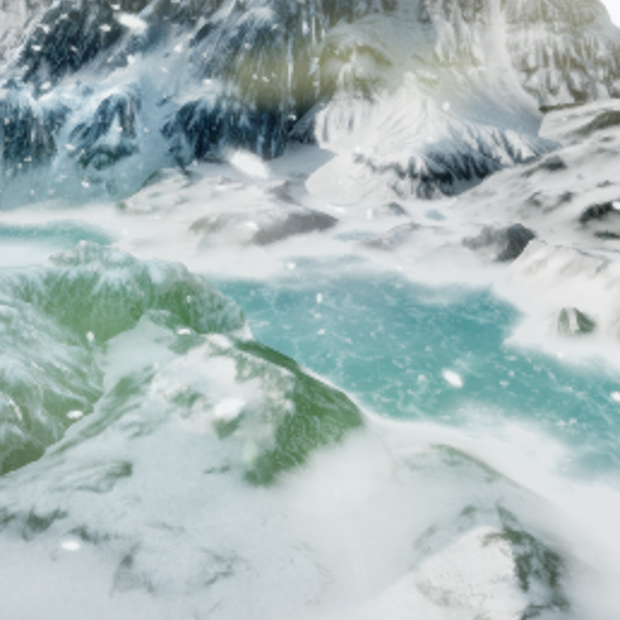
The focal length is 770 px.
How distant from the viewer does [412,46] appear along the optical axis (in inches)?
566

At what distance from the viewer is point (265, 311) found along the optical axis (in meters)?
7.72

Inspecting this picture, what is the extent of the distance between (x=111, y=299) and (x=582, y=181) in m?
6.02

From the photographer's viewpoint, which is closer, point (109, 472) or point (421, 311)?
point (109, 472)

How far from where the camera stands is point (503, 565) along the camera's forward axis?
13.1 ft

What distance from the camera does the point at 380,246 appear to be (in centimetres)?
859

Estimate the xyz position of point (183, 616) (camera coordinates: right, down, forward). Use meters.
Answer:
(-0.55, 1.31, 3.86)

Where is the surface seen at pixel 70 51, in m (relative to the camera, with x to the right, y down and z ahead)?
(-4.43, -4.79, 13.76)

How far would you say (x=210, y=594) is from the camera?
3947 millimetres

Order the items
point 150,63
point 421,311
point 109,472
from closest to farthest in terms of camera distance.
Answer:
point 109,472 < point 421,311 < point 150,63

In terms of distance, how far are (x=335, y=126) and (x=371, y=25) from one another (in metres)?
3.39

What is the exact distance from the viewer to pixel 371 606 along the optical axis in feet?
13.0

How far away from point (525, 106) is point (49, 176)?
8.45m

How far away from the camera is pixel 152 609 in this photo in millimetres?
3908

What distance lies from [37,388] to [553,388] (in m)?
3.89

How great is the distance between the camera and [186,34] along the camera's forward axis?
13.9m

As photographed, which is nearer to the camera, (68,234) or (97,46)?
(68,234)

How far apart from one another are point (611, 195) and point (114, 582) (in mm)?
6787

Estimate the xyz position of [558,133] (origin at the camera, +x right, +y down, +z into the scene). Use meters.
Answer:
(4.24, -3.02, 12.58)

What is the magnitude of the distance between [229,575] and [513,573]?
1350mm

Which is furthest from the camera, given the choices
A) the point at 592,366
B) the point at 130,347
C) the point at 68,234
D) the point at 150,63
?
the point at 150,63

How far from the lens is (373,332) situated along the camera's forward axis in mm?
7365

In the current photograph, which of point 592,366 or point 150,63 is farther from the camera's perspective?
point 150,63
